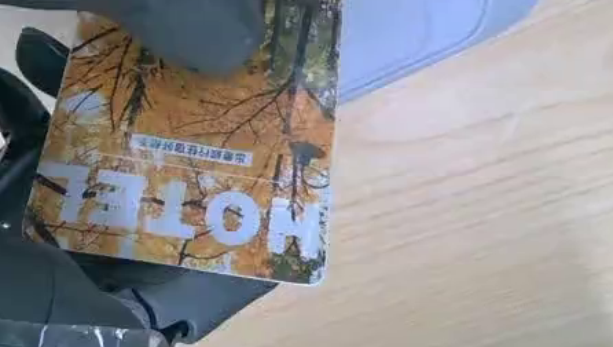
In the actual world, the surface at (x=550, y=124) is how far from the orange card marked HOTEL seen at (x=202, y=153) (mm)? 154 mm
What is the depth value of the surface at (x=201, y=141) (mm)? 114 mm
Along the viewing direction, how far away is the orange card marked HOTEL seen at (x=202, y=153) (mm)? 114 mm
